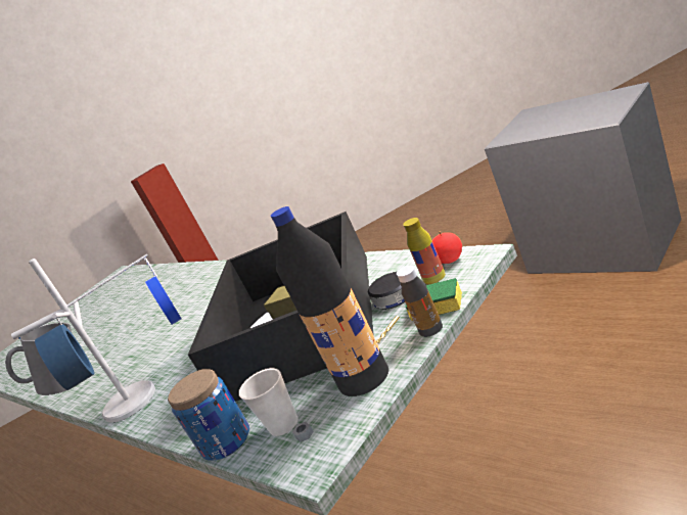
> Looking at this photo, what's the depth of the point at (223,441)? Roughly is fine.
roughly 96 centimetres
> Tell me how far it is between the nut seen at (303,431) and the bottle seen at (423,252). Roughly is fine.
roughly 41 centimetres
> In this image, which is closer: the bottle seen at (423,252) or the nut seen at (303,431)?
the nut
> I'd like the distance from the camera to the point at (307,326). Roughly is fine.
roughly 94 centimetres
> If I'm looking through this camera, how far away is the point at (241,321)? Roughly is fine.
roughly 135 centimetres
